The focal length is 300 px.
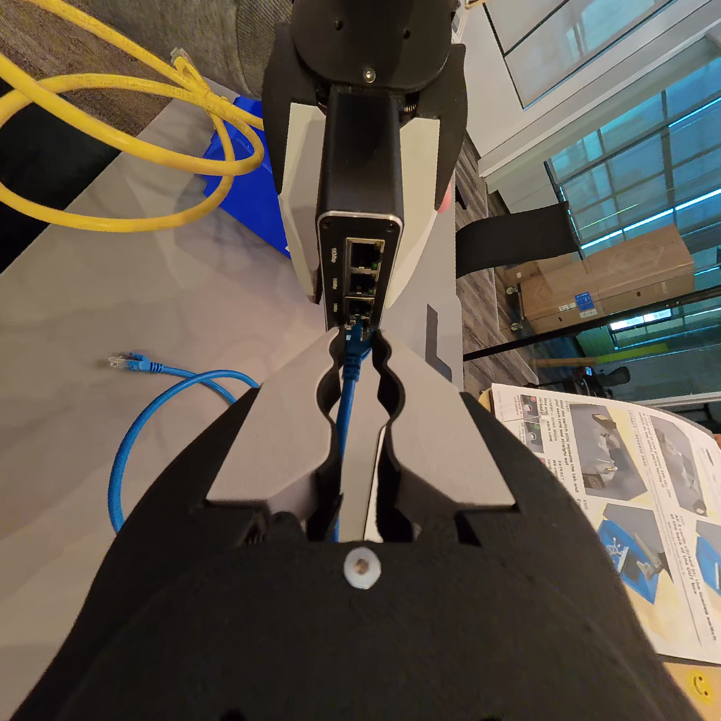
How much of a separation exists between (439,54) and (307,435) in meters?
0.177

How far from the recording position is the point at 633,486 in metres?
0.387

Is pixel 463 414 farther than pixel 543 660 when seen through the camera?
Yes

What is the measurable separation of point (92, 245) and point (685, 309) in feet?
19.300

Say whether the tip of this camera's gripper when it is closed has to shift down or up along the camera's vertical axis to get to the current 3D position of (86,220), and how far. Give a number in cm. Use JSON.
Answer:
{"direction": "up", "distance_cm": 4.9}

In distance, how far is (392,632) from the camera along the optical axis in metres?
0.043

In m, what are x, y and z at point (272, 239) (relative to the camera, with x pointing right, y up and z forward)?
(-0.121, 0.167, 0.417)

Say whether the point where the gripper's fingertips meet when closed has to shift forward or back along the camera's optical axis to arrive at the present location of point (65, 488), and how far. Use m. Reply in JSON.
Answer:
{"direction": "forward", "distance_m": 0.075}

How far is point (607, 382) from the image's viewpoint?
13.205 ft

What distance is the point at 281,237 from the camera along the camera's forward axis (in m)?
0.412

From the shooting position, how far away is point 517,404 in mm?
435

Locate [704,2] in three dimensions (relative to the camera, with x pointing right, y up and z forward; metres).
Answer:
(3.603, 3.752, 3.167)

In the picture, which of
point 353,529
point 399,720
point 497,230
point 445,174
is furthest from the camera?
point 497,230

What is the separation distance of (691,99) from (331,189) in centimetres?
644.6

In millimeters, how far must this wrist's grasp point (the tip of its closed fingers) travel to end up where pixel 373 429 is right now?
366

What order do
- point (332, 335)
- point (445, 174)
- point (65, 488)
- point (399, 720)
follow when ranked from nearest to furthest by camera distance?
point (399, 720) < point (332, 335) < point (445, 174) < point (65, 488)

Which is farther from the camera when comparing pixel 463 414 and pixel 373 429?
pixel 373 429

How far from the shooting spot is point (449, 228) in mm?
1027

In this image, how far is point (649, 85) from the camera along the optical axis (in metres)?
3.589

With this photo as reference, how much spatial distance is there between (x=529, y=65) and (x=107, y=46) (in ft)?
16.091

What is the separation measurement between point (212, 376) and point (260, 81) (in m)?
0.247

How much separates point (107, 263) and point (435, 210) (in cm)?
30.4

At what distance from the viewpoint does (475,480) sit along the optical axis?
68mm

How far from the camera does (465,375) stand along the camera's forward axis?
8.139 feet

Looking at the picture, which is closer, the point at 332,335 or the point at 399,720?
the point at 399,720

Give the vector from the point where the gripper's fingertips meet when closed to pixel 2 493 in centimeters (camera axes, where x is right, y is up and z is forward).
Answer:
(-24.4, -10.5, 5.3)

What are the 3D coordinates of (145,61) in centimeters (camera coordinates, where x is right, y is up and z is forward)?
(-12.2, 16.9, 17.1)
